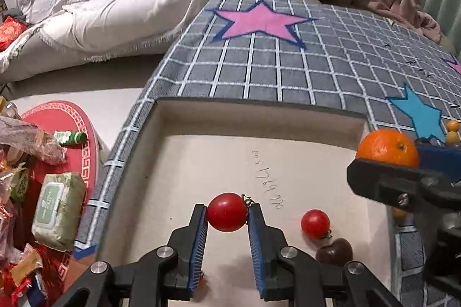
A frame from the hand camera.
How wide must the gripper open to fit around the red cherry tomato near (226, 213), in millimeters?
22 millimeters
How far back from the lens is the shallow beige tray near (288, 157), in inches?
7.7 inches
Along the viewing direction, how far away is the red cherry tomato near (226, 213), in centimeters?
11.2 centimeters
